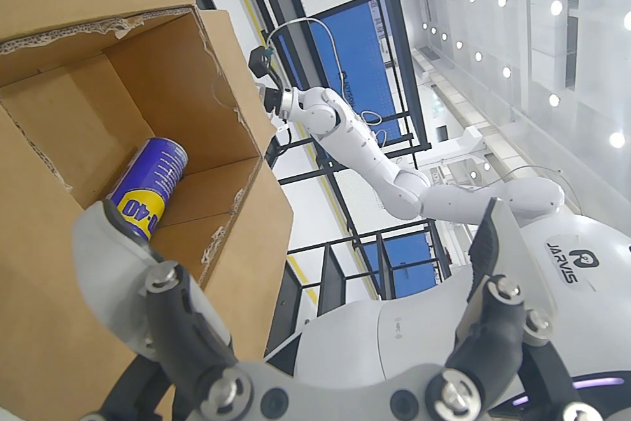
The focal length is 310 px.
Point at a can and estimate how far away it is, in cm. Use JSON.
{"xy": [142, 191], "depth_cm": 36.0}
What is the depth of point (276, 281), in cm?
42.1
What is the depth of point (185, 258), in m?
0.324
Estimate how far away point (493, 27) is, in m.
5.383
